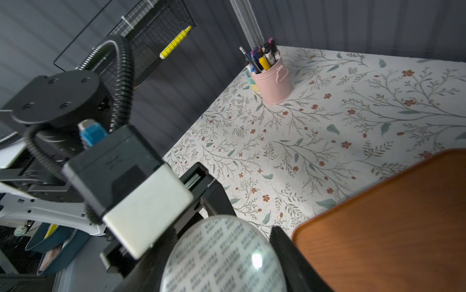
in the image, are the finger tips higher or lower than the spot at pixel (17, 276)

higher

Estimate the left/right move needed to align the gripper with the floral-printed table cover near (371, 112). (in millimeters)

right by 309

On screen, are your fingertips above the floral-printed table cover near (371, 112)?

no

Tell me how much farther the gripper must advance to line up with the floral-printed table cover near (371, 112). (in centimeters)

27.9

